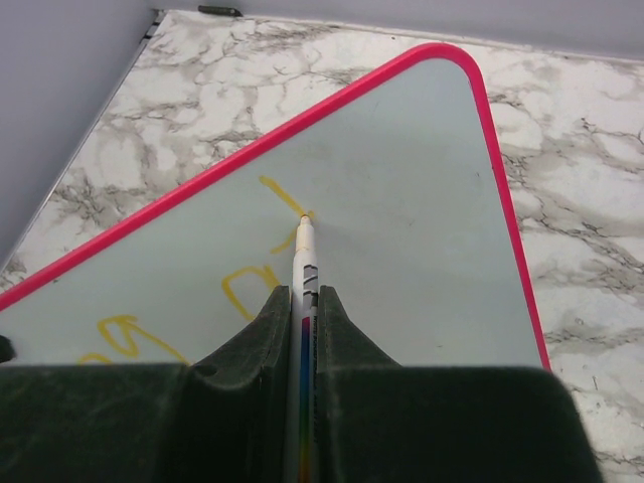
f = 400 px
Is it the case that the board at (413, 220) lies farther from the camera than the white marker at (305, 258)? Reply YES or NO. YES
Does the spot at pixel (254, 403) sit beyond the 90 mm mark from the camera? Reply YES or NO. NO
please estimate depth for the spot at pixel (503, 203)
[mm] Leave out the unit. 198
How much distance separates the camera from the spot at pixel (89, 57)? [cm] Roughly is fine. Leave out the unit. 62
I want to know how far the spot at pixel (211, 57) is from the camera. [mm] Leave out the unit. 591
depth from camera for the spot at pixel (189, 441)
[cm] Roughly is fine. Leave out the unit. 3
